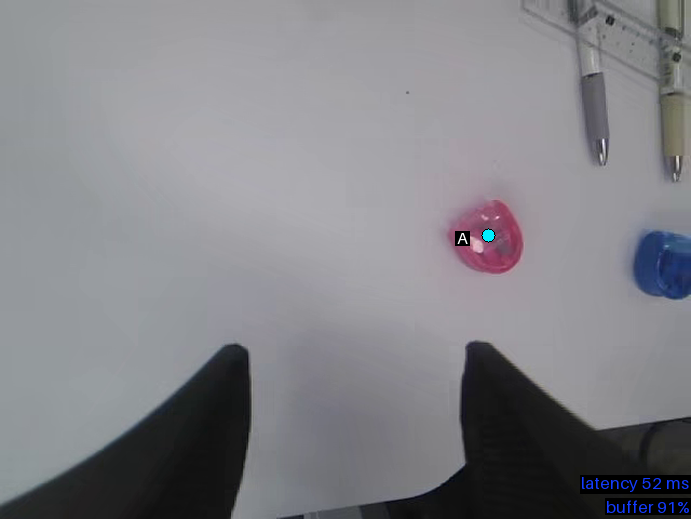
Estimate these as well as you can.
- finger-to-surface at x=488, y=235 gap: 211 millimetres
